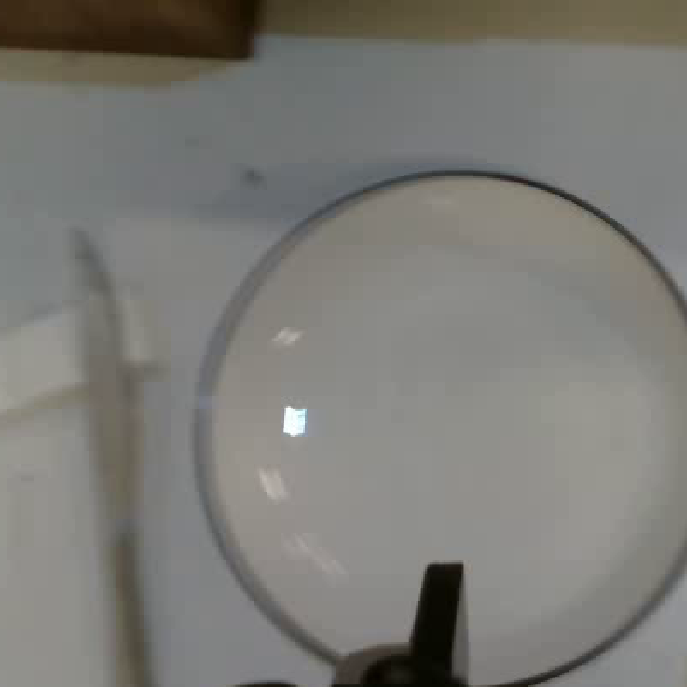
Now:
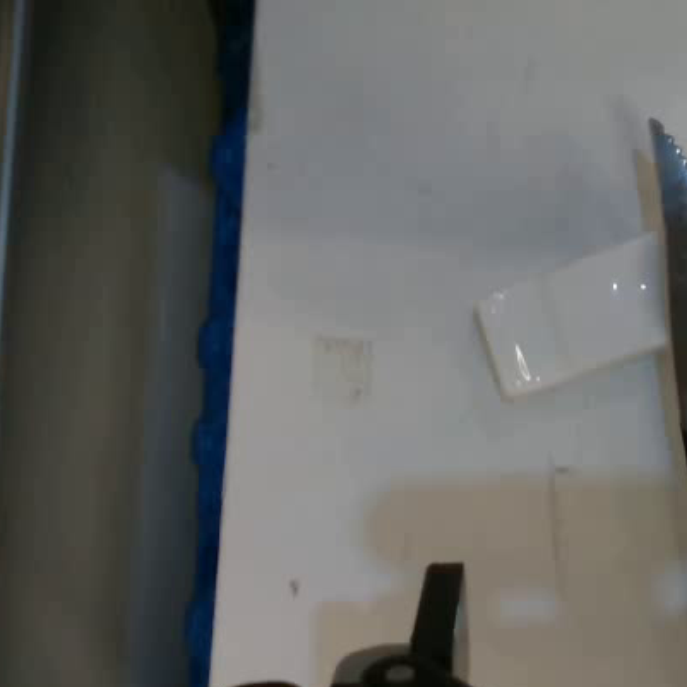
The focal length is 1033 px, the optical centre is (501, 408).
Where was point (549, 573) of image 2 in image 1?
[4, 556]
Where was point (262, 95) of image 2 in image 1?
out of view
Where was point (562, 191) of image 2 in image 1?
[40, 279]
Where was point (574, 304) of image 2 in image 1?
[22, 352]
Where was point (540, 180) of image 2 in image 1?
[26, 272]
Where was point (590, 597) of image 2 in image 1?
[32, 573]
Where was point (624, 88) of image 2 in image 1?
[87, 211]
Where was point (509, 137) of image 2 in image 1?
[8, 243]
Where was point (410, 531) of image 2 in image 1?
out of view
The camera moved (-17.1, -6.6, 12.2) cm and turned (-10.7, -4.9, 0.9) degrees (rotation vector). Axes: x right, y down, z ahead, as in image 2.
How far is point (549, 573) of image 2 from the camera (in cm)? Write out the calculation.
Match in image 1: (4, 556)
Lens distortion: small
With the camera's turn undone = (4, 556) rotated by (10.7, 4.9, -0.9) degrees = (114, 367)
Parallax in x = 114 - 549 = -435 px
Pixels from centre = 114 - 501 = -387 px
Depth = (focal length * move right - pixels from centre * move ahead) / parallax = (1033 * (-17.1) - (-387) * 12.2) / (-435) = (-17664.3 - (-4721.4)) / (-435) = -12942.9 / (-435) = 29.8 cm
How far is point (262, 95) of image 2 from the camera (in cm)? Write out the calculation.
Match in image 1: out of view, so can't triangulate
Estimated depth ≈ 32.6 cm
